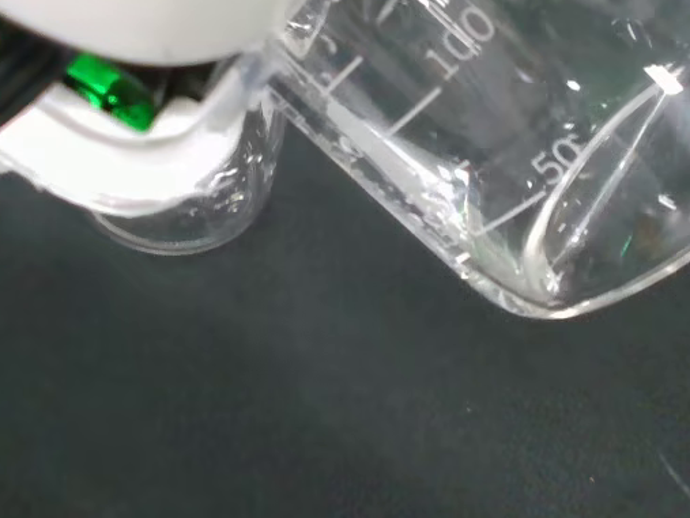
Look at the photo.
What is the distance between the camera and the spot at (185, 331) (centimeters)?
Roughly 23.6 cm
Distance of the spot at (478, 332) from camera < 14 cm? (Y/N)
N
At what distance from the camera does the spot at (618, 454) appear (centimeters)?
Roughly 24.9 cm
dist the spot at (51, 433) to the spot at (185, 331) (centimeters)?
Roughly 4.5 cm
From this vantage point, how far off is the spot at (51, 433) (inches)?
Roughly 8.5 in
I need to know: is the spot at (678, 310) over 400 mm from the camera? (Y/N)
N
